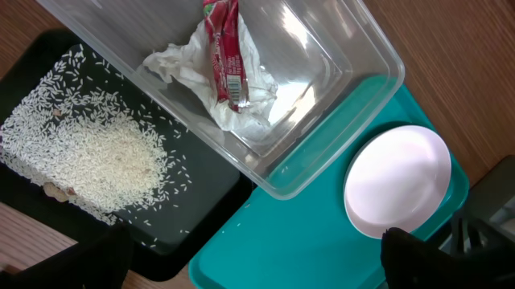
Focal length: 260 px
Input: Tell me how the hand must move, in its own frame, to be at the white napkin at <183, 63>.
Output: The white napkin at <183, 63> is 7.6 cm to the left, 3.1 cm up and 20.3 cm forward.
Input: Give me the fingertip distance to the teal tray at <288, 244>.
Output: roughly 33.9 cm
Input: Needed: the hand-frame displacement taking the fingertips to the black tray at <158, 262>.
Output: Travel 13.9 cm to the left, 23.0 cm down and 18.0 cm forward.
